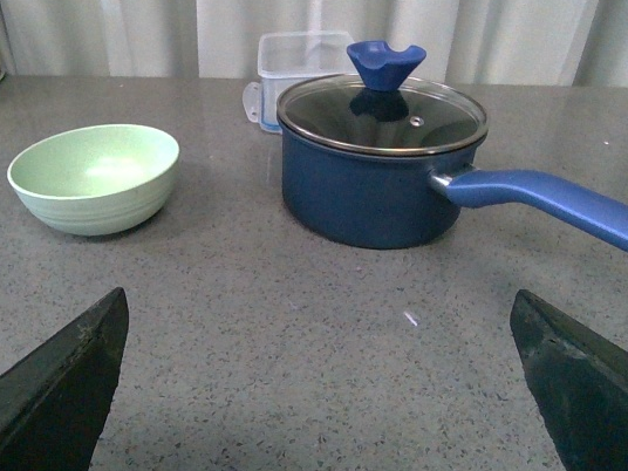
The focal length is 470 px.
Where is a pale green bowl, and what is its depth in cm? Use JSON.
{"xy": [90, 179], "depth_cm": 42.9}
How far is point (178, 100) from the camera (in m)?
0.67
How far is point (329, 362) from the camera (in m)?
0.27
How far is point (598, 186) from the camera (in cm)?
45.9
